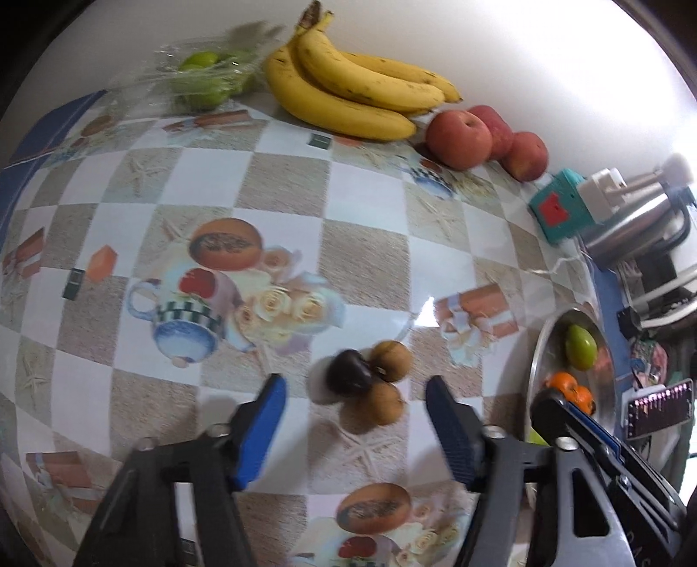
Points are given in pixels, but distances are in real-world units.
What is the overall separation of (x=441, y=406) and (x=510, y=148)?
355 millimetres

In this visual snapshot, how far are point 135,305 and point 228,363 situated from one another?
77 millimetres

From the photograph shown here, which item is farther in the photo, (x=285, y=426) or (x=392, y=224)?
(x=392, y=224)

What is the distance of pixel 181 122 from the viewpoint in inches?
7.06

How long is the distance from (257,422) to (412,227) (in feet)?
0.599

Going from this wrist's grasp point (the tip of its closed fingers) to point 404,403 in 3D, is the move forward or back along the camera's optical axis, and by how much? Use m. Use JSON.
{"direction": "forward", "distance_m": 0.035}

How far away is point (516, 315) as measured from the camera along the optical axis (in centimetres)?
21.8

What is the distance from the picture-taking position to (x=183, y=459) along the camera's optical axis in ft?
0.187

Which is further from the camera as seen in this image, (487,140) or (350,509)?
(487,140)

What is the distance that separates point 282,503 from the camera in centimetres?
12.5

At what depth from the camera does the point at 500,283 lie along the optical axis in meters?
0.222

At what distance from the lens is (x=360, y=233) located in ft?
0.625

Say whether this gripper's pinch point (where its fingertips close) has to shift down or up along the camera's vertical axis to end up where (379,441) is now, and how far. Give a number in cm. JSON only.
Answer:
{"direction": "down", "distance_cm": 5.0}

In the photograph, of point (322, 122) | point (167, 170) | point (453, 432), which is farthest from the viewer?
point (322, 122)

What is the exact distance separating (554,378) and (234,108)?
0.420 meters

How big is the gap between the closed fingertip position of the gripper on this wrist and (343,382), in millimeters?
15

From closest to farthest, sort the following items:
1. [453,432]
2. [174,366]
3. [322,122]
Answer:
[453,432], [174,366], [322,122]

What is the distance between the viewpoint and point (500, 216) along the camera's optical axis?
0.255 meters

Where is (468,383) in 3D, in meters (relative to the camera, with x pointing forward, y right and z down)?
(0.184, 0.088, 0.058)

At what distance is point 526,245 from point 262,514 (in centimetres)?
34.8

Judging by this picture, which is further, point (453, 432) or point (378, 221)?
point (378, 221)

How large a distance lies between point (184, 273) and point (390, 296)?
5.57 inches

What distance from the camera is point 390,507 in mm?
140

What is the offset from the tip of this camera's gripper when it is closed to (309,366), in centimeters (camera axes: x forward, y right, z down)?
(2.6, -2.6, 0.1)

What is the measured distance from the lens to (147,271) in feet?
0.460

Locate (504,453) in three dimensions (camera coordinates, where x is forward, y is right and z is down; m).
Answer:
(0.062, 0.045, 0.044)

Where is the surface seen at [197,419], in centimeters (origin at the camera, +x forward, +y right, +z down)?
(12.7, -9.0, 6.5)
